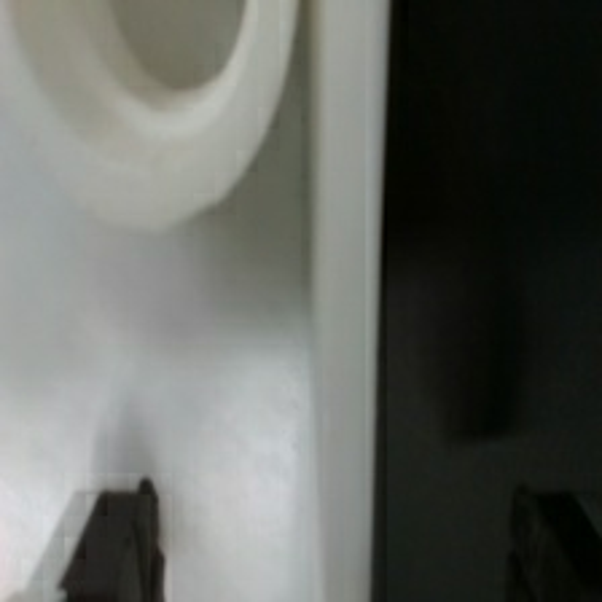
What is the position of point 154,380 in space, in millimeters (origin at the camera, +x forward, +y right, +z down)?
(96, -34, 11)

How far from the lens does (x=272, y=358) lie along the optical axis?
9.7 cm

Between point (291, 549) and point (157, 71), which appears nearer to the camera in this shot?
point (157, 71)

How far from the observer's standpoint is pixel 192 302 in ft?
0.303

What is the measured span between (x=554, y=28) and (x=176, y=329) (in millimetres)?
86

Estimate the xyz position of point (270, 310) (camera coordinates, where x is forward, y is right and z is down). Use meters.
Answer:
(0.094, -0.008, 0.002)

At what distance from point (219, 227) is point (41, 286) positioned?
0.038 meters

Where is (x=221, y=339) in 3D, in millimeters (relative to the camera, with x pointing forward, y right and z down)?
(95, -19, 6)

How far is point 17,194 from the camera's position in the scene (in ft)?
0.278

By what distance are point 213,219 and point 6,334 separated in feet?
0.153

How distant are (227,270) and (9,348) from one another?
4.8 centimetres

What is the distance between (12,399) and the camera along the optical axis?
0.094 meters

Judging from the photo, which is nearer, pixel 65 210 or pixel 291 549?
pixel 65 210

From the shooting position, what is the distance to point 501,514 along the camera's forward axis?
111mm

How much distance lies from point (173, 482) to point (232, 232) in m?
0.038

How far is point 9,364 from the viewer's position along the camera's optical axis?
0.092 meters

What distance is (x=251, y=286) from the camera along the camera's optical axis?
3.65 inches

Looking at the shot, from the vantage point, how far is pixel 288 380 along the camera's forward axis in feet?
0.321

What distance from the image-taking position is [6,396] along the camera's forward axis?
0.307ft
